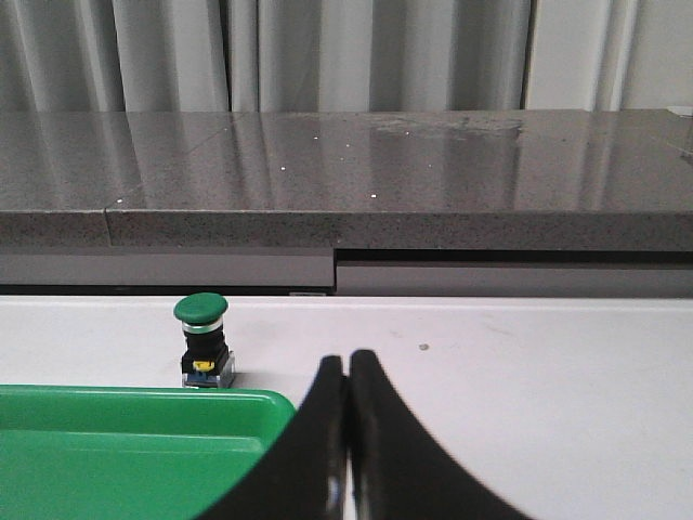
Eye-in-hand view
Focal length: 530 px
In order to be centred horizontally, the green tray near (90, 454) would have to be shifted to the right.
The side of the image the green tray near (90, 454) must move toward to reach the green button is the right.
